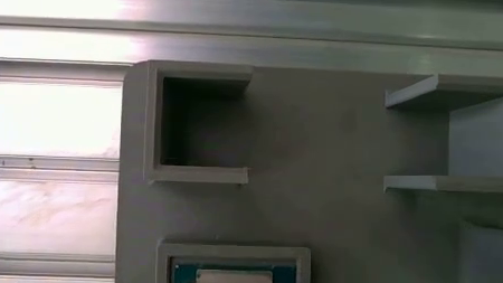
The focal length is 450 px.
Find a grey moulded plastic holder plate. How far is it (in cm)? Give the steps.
Pixel: (485, 112)
Edge pixels: (456, 190), (459, 76)
Size in pixels = √((459 − 456)² + (190 − 76)²) = 114 px
Physical size ≈ 3.8 cm
Depth = focal length × physical size ÷ size in pixels = 450 × 3.8 ÷ 114 = 15.0 cm
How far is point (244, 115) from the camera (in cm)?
18.0
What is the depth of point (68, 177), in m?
0.184
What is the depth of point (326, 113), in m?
0.182
